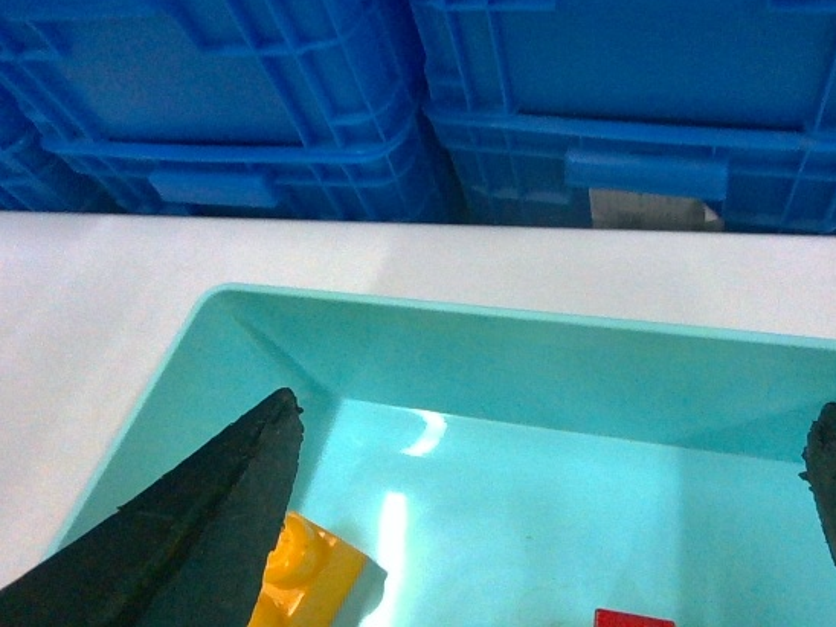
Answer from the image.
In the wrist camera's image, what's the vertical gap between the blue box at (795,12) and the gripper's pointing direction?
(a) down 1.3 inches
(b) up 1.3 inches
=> b
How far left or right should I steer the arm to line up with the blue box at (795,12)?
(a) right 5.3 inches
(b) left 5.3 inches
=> a
